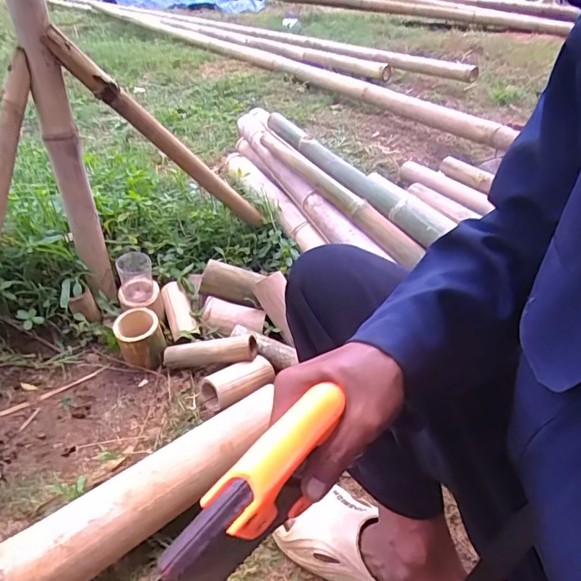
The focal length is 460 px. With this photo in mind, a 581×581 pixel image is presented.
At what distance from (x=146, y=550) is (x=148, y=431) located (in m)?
0.201

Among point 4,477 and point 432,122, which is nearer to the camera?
point 4,477

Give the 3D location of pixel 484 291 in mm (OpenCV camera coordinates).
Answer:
(148, 1, 349)

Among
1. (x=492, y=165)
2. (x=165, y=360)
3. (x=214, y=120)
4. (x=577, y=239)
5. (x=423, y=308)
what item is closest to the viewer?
(x=577, y=239)

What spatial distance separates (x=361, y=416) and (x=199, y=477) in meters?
0.416

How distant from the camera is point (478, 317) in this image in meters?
0.342

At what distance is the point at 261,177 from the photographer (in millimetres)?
1188

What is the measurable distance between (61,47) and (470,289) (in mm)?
744

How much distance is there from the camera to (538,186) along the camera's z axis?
1.099 ft

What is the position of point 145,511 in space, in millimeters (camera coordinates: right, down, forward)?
(-183, 279, 576)

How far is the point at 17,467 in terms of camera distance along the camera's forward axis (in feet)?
2.332

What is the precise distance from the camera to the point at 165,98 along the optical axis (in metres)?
1.914

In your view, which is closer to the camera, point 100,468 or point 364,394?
point 364,394

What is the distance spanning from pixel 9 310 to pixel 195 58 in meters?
1.776

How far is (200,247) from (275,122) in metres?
0.447

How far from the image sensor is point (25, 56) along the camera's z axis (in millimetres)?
715

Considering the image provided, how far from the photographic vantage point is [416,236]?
87.0cm

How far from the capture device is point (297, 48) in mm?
2295

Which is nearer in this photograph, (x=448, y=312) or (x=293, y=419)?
(x=293, y=419)

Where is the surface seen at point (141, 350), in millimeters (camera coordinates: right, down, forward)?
(-272, 109, 836)

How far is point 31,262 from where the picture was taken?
92.8 cm

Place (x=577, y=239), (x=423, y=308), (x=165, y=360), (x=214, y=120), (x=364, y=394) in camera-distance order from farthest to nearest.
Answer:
(x=214, y=120) → (x=165, y=360) → (x=423, y=308) → (x=364, y=394) → (x=577, y=239)

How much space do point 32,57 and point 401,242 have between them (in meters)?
0.699
